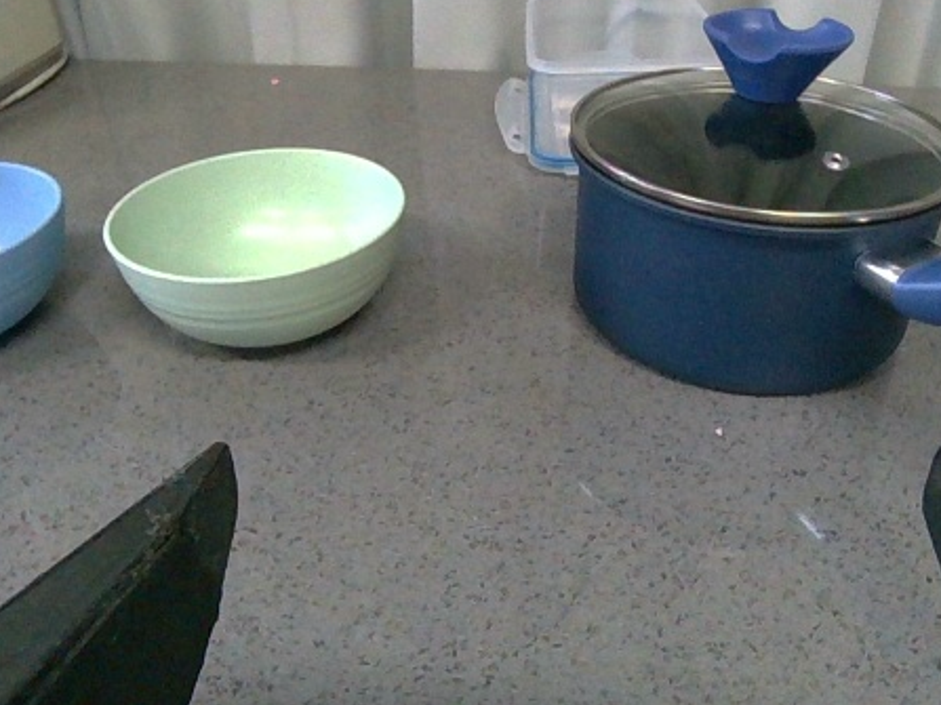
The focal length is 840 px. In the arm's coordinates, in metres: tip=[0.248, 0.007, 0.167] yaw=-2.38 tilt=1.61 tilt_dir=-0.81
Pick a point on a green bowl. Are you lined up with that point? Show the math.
Green bowl: pixel (257, 247)
Where the gripper would land if lowered straight down: below the image
Offset right in the image ≈ -0.134 m
Offset up in the image ≈ 0.307 m
Image right, in the arm's axes = (cos(yaw), sin(yaw)) = (cos(-2.38), sin(-2.38)) = (-0.724, -0.690)
Image up, in the arm's axes = (-sin(yaw), cos(yaw)) = (0.690, -0.724)
Move = offset right × image right + offset up × image up = -0.134 × (-0.724, -0.690) + 0.307 × (0.690, -0.724) = (0.309, -0.130) m
Goal = tip + move = (0.248, 0.007) + (0.309, -0.130) = (0.557, -0.123) m
Distance to move = √(0.309² + (-0.130)²) = 0.335 m
Lined up (within 0.02 m)? 0.335 ≥ 0.02, so no
